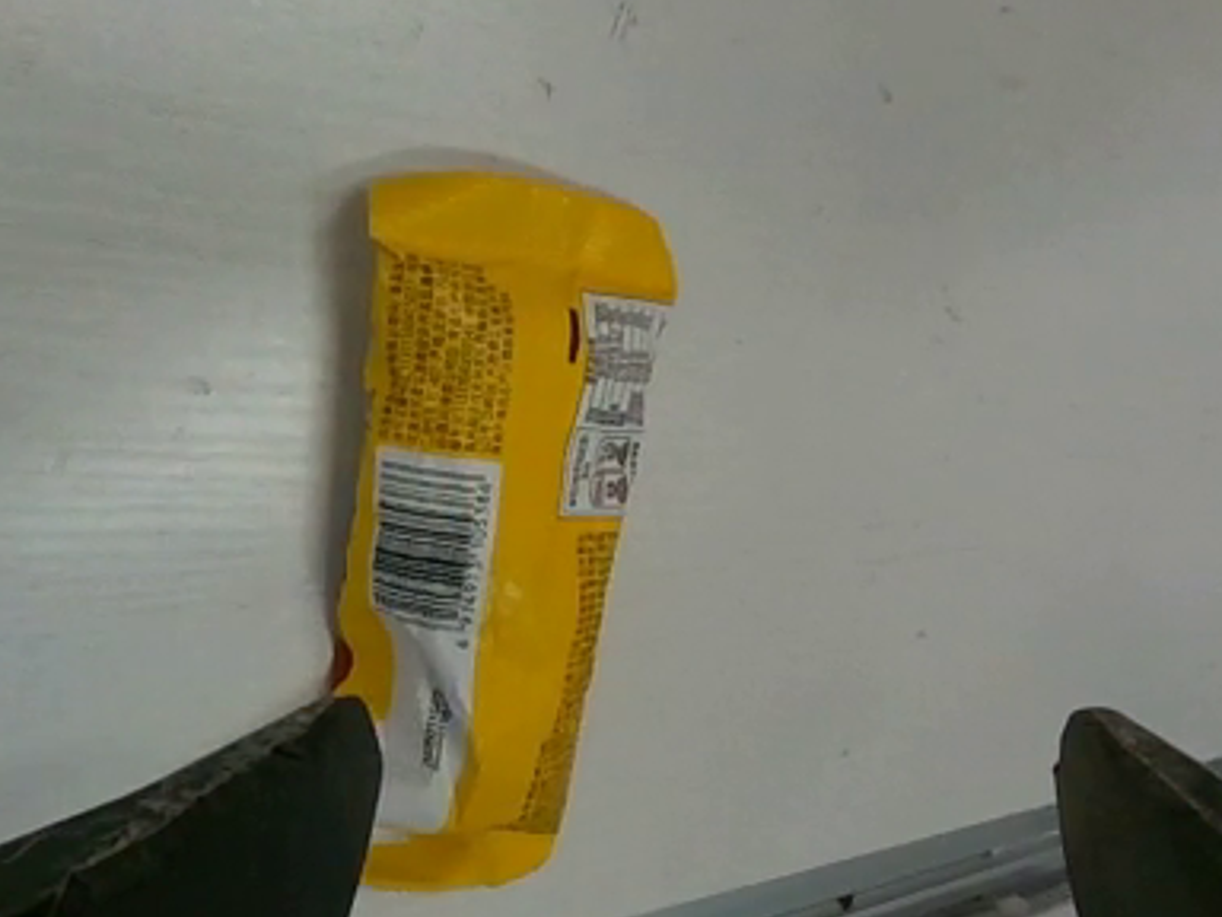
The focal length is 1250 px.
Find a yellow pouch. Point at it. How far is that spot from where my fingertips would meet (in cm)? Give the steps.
Where the fingertips would meet: at (710, 732), depth ≈ 14.9 cm
Yellow pouch: at (520, 294), depth ≈ 21.5 cm
Ahead = object depth − fingertip depth = 21.5 − 14.9 = 6.6 cm
Right of the fingertips ≈ -3.5 cm
Down from the fingertips ≈ -6.8 cm
Straight-line distance = √(ahead² + right² + down²) = √(6.6² + (-3.5)² + (-6.8)²) = 10.1 cm
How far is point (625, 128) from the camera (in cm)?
23.4
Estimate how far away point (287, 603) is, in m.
0.228
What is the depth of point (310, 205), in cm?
20.5
